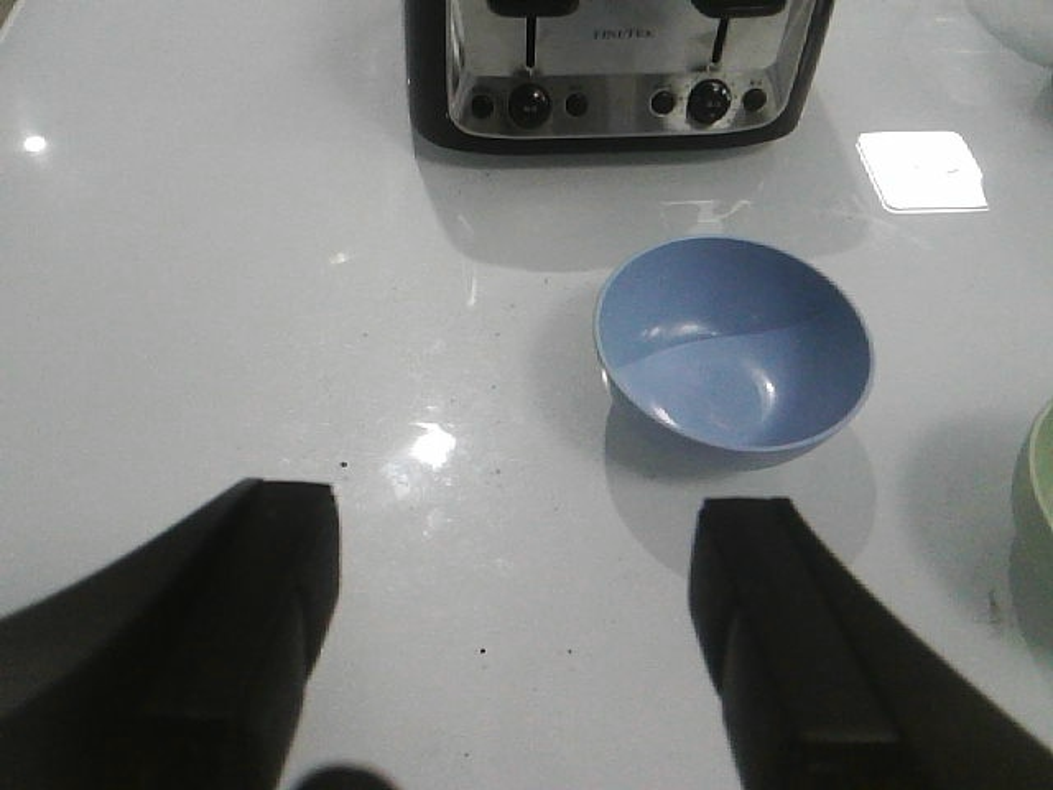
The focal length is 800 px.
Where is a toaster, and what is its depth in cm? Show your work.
Pixel: (510, 74)
Opposite edges: (408, 76), (811, 76)
Apparent span = 811 - 408 = 403 px
True span ≈ 25.7 cm
Depth = focal length · true span / apparent span = 800 · 25.7 / 403 = 51.0 cm
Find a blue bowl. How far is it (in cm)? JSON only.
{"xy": [741, 353], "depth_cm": 45.0}
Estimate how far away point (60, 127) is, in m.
0.562
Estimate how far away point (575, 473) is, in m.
0.409
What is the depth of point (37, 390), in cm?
42.9
